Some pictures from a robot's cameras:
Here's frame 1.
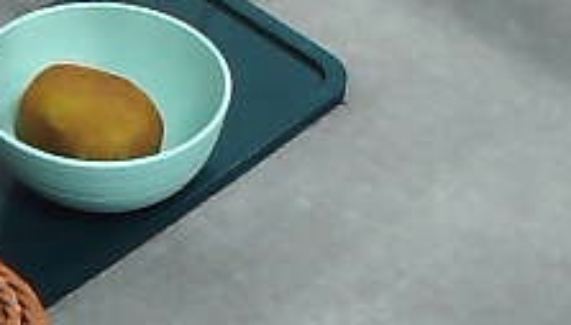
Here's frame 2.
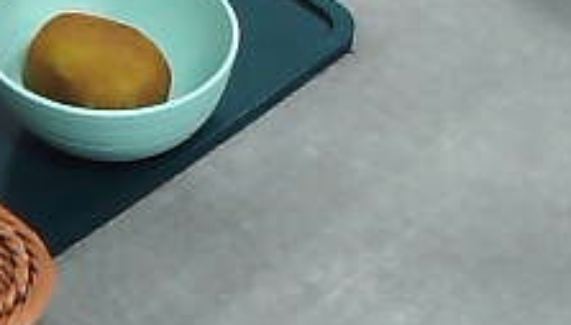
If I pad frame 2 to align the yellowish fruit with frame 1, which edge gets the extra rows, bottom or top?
Top.

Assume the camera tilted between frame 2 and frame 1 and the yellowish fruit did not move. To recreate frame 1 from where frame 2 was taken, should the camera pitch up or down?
Up.

